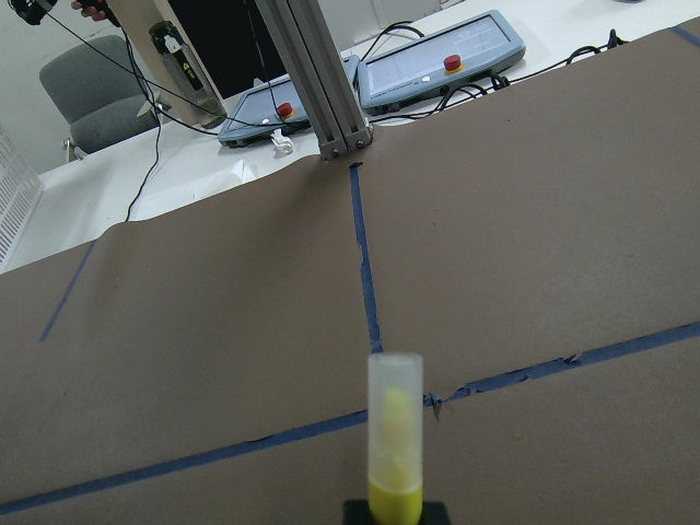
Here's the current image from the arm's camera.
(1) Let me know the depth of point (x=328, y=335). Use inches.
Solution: 17.0 inches or so.
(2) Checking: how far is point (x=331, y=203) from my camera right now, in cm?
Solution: Depth: 57.9 centimetres.
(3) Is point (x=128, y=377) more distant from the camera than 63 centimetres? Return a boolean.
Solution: False
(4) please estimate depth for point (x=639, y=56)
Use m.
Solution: 0.572 metres from the camera.
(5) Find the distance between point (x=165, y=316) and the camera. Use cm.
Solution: Roughly 53.6 centimetres from the viewpoint.
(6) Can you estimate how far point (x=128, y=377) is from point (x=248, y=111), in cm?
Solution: 75.5 centimetres or so.
